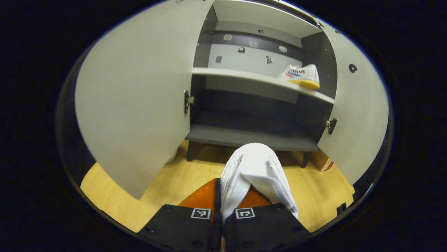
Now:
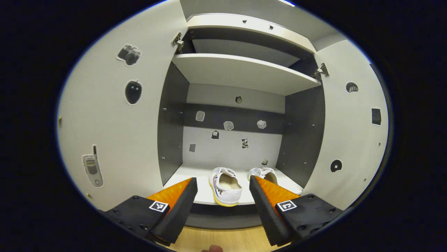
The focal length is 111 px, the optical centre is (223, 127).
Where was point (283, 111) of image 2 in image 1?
[300, 46]
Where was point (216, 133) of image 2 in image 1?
[242, 49]
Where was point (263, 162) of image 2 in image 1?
hidden
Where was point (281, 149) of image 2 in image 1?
hidden
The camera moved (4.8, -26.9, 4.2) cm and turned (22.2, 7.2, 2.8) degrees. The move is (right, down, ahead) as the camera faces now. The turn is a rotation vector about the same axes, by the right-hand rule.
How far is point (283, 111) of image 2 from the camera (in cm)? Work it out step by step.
Match in image 1: (300, 46)
Lens distortion: too large to triangulate
Estimated depth ≈ 51.6 cm
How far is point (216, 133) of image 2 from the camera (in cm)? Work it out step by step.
Match in image 1: (242, 49)
Lens distortion: too large to triangulate
Estimated depth ≈ 51.1 cm
